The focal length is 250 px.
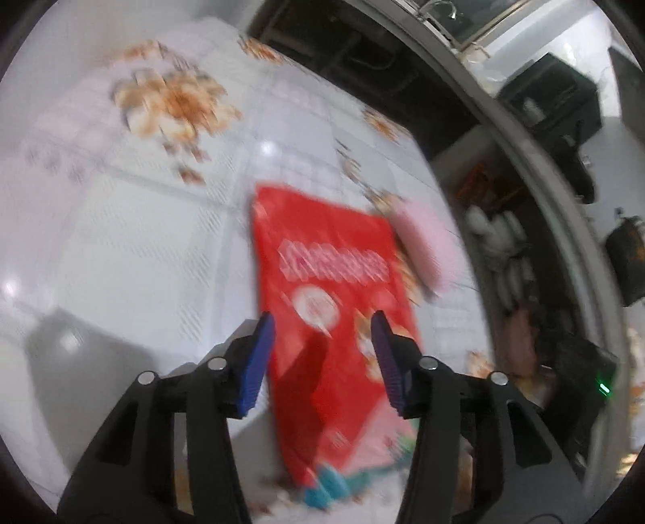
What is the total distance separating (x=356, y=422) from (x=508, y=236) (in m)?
0.972

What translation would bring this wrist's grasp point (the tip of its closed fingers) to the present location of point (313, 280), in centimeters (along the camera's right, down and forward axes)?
(-0.7, -2.0, 2.5)

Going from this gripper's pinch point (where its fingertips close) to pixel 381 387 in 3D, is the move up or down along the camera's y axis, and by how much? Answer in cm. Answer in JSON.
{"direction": "down", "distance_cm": 5.4}

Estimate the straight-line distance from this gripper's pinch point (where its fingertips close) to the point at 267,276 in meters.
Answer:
0.041

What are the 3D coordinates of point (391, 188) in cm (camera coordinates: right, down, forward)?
(8.7, -9.0, 30.5)

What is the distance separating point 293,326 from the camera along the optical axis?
0.135m

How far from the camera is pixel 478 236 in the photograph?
84.1 cm

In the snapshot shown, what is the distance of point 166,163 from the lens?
0.134 m

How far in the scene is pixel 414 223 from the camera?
230 mm

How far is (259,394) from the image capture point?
0.365ft

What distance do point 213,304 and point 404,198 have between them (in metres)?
0.280

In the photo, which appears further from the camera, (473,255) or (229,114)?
(473,255)

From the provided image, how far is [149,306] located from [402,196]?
30.6 centimetres

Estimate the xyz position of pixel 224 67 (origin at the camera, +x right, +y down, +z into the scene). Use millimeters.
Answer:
(-126, -240, 225)

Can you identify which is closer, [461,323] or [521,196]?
[461,323]

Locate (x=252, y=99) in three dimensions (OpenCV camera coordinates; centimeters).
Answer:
(-7.9, -17.3, 22.5)

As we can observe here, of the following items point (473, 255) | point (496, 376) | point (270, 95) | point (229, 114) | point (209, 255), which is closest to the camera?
point (496, 376)

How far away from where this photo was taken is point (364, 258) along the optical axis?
0.634 feet

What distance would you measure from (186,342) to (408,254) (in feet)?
0.704

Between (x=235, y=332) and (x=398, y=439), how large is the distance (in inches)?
5.38

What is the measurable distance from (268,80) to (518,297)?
938mm

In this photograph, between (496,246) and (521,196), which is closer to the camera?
(496,246)

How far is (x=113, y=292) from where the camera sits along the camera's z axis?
0.286ft

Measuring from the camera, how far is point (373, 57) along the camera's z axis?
88.6cm

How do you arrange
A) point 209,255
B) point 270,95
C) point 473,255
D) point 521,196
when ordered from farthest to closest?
1. point 521,196
2. point 473,255
3. point 270,95
4. point 209,255

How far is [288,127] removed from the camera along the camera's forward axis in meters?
0.237

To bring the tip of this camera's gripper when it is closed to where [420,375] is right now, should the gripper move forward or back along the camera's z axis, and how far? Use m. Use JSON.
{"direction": "back", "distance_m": 0.058}
